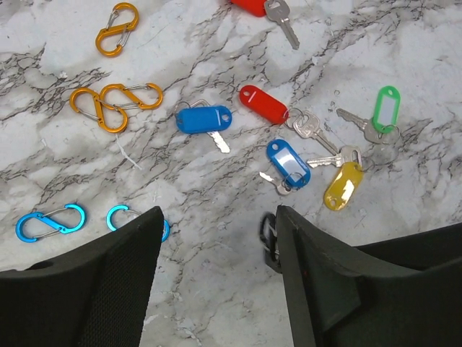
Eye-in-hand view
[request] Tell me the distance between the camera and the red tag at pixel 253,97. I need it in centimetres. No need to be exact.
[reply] 25
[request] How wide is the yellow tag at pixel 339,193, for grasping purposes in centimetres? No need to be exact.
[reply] 2
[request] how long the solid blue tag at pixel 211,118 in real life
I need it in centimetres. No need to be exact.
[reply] 5
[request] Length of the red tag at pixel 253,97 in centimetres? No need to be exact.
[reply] 5
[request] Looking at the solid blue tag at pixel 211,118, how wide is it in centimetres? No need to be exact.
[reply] 2
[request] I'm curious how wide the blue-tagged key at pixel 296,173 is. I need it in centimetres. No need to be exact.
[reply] 2
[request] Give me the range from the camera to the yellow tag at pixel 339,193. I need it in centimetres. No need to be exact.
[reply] 25
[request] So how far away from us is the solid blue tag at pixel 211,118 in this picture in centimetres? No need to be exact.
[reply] 24
